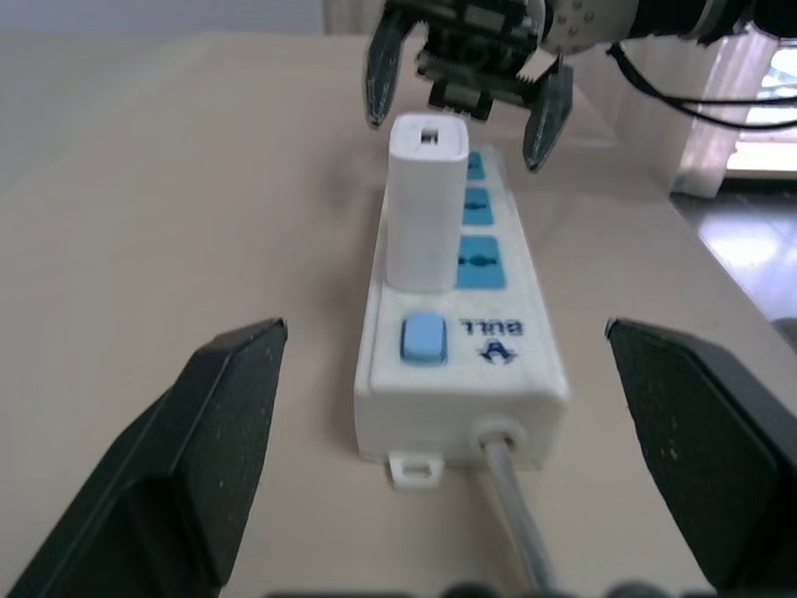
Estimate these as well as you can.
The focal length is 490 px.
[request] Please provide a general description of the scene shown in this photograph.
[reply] A white power strip with blue sockets and a blue button rests on a light-coloured table, with a white charger standing on it and a cable extending towards the camera. Two dark gripper jaws frame the lower part of the view, and another robotic gripper is visible above the strip. A bright area that appears to be near a window can be seen in the background at the right.
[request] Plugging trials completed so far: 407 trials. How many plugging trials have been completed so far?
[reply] 407 trials
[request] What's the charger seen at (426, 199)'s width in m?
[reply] ~0.022 meters
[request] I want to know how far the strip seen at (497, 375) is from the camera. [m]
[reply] ~0.131 meters
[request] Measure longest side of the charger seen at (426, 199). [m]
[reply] ~0.055 meters
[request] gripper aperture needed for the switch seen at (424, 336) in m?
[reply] ~0.012 meters
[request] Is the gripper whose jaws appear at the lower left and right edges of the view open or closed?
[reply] The gripper is open.
